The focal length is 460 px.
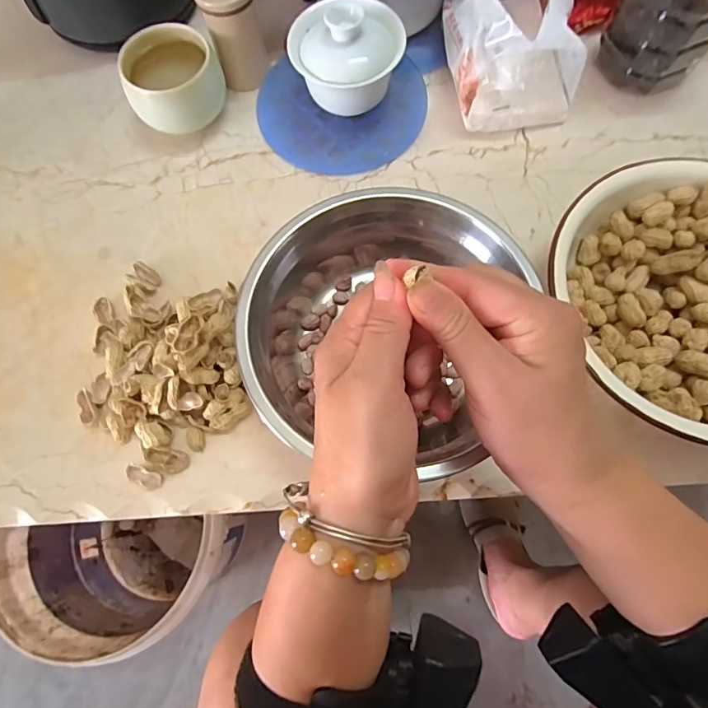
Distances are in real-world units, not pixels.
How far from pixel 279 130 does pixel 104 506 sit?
340mm

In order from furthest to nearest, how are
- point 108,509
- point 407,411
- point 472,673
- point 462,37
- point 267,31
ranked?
point 267,31
point 462,37
point 108,509
point 472,673
point 407,411

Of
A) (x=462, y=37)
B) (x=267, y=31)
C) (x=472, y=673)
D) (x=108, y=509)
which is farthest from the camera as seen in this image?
(x=267, y=31)

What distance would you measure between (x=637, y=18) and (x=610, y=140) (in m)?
0.092

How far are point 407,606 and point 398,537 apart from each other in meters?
0.597

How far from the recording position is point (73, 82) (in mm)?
440

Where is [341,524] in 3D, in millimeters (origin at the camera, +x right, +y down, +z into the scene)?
(-6, 71, 194)

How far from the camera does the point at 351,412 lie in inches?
7.58

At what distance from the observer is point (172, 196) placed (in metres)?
0.398

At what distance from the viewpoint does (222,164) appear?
1.337 ft

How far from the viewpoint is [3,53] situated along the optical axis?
0.450 metres

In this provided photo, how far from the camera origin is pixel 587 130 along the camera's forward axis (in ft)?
1.340

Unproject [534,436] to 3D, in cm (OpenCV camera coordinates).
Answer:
(7.6, 3.5, 19.7)

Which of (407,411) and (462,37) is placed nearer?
(407,411)

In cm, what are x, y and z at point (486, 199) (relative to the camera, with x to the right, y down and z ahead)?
(11.1, -13.1, 39.0)

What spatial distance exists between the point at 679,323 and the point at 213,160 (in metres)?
0.390

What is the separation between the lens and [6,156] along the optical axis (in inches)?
16.30

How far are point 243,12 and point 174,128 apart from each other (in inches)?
4.36

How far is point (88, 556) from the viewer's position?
0.673 metres

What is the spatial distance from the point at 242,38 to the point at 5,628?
2.082ft

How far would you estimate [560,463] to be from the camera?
0.199 meters

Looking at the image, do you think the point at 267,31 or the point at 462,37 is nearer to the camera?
the point at 462,37
